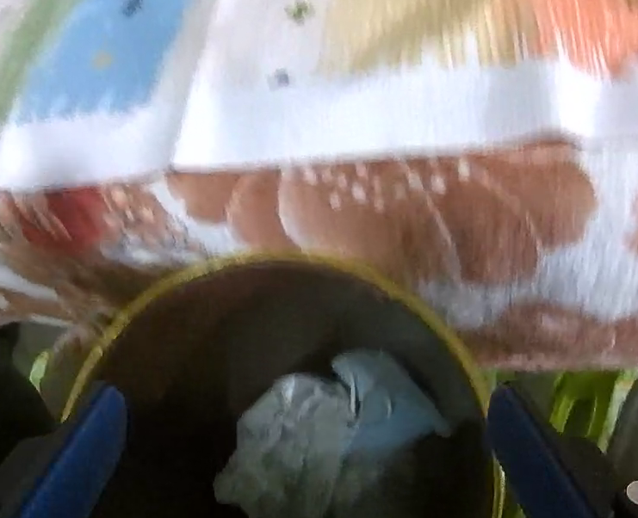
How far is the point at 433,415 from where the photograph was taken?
37.8 centimetres

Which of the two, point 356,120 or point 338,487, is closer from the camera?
point 356,120

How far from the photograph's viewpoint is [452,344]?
0.239 m

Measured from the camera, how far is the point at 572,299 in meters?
0.243

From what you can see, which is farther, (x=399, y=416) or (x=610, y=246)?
(x=399, y=416)

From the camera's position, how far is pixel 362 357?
0.382 meters

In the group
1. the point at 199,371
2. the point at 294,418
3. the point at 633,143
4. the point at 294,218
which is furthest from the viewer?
the point at 294,418

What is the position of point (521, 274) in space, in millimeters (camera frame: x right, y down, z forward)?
(96, 8, 239)

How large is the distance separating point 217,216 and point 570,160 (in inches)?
6.82

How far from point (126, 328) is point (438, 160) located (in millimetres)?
199

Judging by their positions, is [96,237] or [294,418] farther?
[294,418]

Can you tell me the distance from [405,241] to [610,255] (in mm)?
99

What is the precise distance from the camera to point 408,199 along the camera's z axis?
233mm

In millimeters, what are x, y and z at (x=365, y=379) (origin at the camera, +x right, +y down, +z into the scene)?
(34, 89, 384)

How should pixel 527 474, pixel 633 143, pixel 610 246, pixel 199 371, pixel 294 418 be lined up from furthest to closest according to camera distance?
pixel 294 418, pixel 199 371, pixel 610 246, pixel 633 143, pixel 527 474

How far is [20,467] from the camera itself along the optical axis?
0.258ft

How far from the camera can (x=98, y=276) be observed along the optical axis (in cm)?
35.3

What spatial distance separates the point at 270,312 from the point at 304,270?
0.222 ft

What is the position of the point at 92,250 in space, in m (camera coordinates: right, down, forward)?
(-0.144, -0.005, 0.318)

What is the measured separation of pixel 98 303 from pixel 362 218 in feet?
1.033

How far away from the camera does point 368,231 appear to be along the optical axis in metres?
0.251

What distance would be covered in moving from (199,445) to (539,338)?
0.269 meters

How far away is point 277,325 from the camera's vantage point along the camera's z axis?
0.356m
